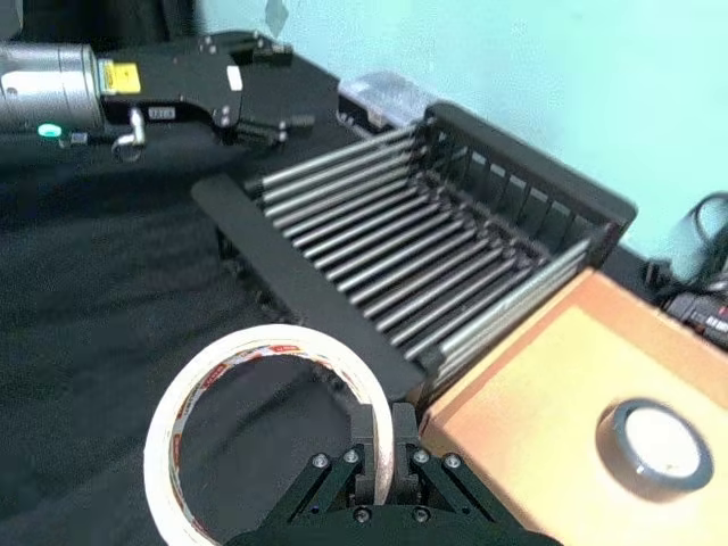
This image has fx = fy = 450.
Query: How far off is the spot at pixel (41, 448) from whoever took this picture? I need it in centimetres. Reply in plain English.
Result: The range from the camera to the spot at pixel (41, 448) is 27.0 cm.
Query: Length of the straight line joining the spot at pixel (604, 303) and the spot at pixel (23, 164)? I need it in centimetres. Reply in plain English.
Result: Measured point to point, the spot at pixel (604, 303) and the spot at pixel (23, 164) are 58.3 cm apart.
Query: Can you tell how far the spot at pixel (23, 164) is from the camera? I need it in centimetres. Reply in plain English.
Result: The spot at pixel (23, 164) lies at roughly 46.6 cm from the camera.
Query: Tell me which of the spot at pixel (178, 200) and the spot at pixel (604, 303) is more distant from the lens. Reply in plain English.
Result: Between the spot at pixel (604, 303) and the spot at pixel (178, 200), the one that lies farther from the camera is the spot at pixel (178, 200).
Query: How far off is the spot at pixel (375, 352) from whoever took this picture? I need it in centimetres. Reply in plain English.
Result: Relative to the camera, the spot at pixel (375, 352) sits at a depth of 23.6 cm.
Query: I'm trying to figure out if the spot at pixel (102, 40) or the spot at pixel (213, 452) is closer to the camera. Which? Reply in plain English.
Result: Between the spot at pixel (102, 40) and the spot at pixel (213, 452), the one that comes first in depth is the spot at pixel (213, 452).
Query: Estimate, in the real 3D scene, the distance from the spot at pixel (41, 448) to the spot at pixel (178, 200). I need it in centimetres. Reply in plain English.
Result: The spot at pixel (178, 200) lies at a distance from the spot at pixel (41, 448) of about 25.3 cm.
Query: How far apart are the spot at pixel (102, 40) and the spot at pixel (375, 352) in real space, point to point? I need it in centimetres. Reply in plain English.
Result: Going straight from the spot at pixel (102, 40) to the spot at pixel (375, 352) covers 99.2 cm.
